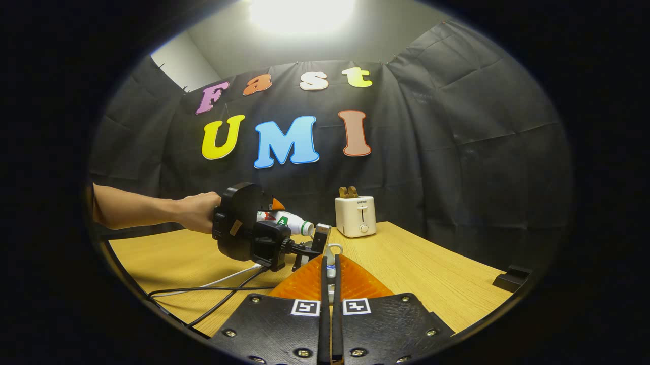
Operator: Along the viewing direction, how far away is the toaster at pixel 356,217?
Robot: ~21.6 in
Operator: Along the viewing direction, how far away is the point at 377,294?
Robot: ~2.8 in
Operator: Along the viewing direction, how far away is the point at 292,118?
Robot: ~33.4 in
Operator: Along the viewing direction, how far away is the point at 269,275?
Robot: ~11.2 in
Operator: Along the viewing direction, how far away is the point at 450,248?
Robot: ~18.8 in
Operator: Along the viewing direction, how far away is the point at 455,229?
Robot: ~18.9 in
